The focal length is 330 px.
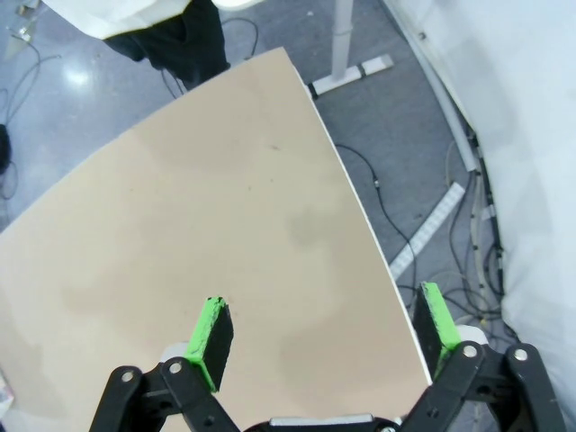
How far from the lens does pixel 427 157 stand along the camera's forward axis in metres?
1.328

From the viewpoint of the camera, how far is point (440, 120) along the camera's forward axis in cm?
132.3

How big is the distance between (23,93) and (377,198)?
2.303 meters

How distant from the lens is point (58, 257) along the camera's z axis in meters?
0.442

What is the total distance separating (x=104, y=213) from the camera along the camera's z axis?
1.427 feet

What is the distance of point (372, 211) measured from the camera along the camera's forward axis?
1.341 meters

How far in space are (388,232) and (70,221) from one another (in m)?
1.176

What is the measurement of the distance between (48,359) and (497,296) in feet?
5.401

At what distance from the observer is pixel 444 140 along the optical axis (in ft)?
4.342

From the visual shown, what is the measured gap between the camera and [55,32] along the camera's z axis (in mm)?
1524

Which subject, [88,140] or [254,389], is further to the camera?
[88,140]

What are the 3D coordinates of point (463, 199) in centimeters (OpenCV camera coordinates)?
(75.7, -10.3, 131.3)

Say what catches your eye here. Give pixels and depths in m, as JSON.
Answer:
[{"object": "floor", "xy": [400, 193], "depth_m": 1.335}]

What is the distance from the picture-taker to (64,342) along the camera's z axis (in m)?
0.443

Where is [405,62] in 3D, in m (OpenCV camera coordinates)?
(0.521, -0.741, 1.330)

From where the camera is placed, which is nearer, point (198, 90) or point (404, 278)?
point (198, 90)

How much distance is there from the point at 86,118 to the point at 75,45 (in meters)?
0.590
